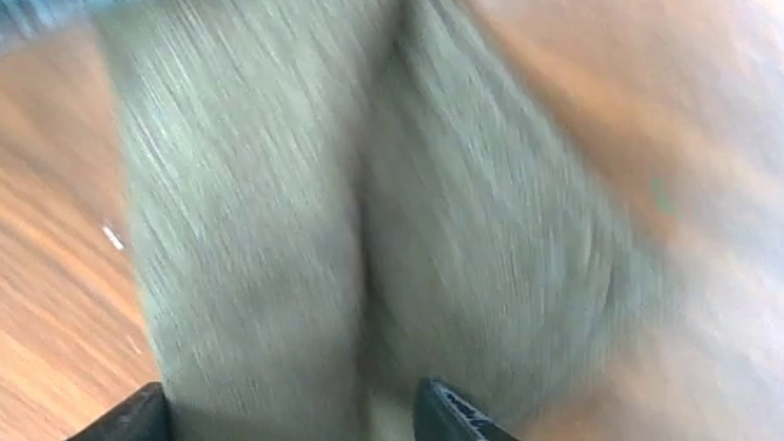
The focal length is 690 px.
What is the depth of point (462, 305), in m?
0.137
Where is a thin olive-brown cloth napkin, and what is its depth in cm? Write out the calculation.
Pixel: (366, 220)
Edges: (149, 336), (641, 247)
Size in pixels = √((641 - 149)² + (336 - 247)²) = 500 px
Actual size ≈ 9.5 cm
Distance = focal length × actual size / size in pixels = 690 × 9.5 / 500 = 13.1 cm
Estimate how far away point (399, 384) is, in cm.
15.0
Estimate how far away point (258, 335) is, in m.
0.132
